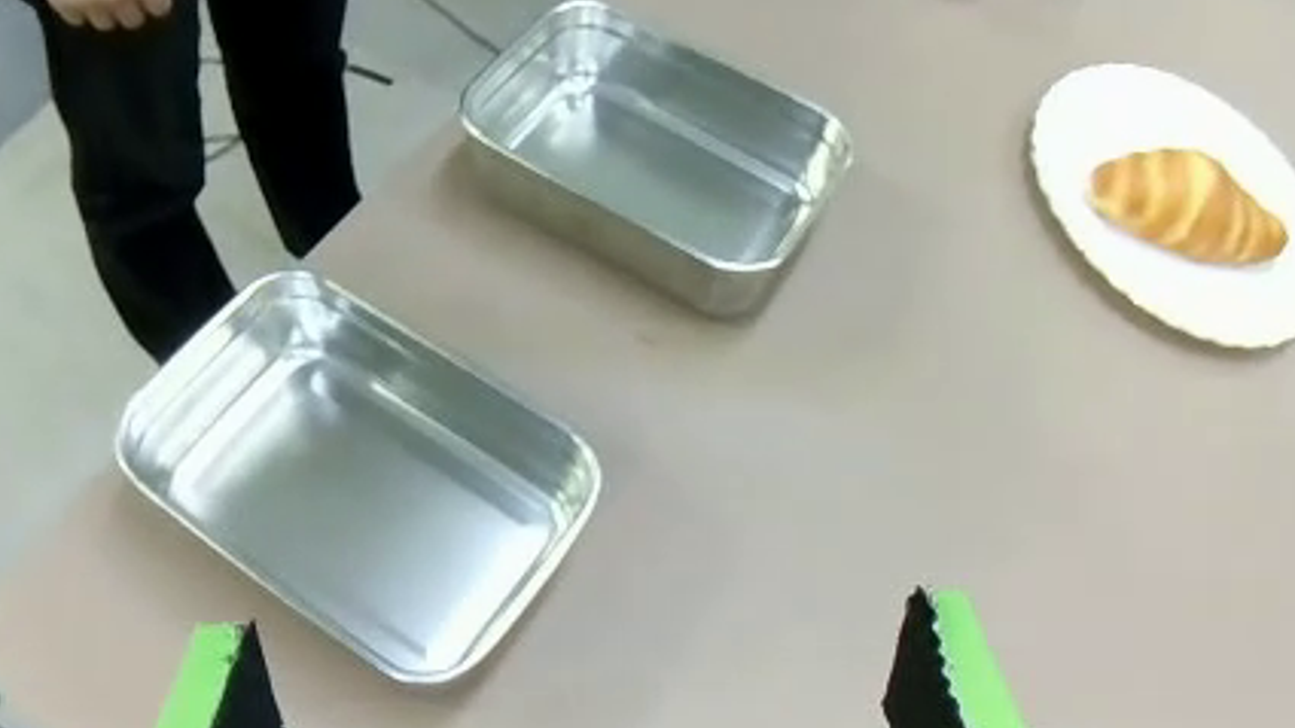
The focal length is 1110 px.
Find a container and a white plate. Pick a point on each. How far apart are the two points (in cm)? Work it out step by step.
Container: at (659, 159), depth ≈ 61.5 cm
White plate: at (1104, 114), depth ≈ 63.3 cm
Gap across the image ≈ 30.4 cm
Depth gap = 63.3 - 61.5 = 1.8 cm
Total distance = √(gap across the image² + depth gap²) = √(30.4² + 1.8²) = 30.5 cm
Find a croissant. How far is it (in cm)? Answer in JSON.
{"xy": [1174, 199], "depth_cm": 56.2}
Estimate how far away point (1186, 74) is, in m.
0.68
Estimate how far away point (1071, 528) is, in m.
0.49
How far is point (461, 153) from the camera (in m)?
0.61
